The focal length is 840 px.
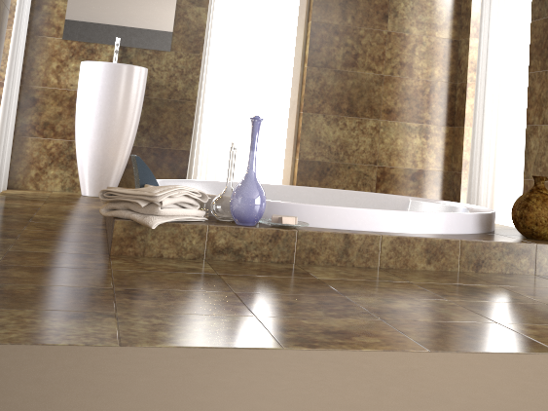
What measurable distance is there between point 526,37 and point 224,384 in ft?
18.0

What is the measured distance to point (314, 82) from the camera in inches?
256

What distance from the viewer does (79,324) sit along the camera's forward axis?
2.00m

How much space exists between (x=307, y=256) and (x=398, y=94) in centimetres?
363

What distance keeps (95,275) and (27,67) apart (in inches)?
150

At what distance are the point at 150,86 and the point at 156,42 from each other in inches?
12.8

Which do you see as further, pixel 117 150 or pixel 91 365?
pixel 117 150

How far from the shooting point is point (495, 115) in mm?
5952

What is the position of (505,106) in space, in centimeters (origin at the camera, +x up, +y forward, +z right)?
(75, 652, 182)

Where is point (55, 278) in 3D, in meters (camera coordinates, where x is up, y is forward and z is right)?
(-0.19, 2.58, -0.62)

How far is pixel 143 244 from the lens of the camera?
316 cm

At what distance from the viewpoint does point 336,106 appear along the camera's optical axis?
656cm

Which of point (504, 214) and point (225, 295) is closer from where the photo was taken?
point (225, 295)

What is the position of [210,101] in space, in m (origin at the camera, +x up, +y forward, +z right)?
(0.76, 6.32, -0.47)

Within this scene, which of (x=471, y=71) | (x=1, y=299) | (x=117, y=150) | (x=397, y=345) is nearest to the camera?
(x=397, y=345)

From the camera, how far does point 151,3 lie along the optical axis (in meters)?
6.21

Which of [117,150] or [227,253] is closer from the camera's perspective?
[227,253]

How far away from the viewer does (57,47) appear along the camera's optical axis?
612 centimetres

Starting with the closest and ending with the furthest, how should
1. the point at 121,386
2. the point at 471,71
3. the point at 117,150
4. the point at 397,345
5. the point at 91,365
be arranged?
the point at 121,386, the point at 91,365, the point at 397,345, the point at 117,150, the point at 471,71

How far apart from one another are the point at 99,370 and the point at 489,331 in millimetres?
1043

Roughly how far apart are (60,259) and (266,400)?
1589 millimetres

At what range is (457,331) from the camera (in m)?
2.21

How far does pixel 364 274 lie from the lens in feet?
10.3
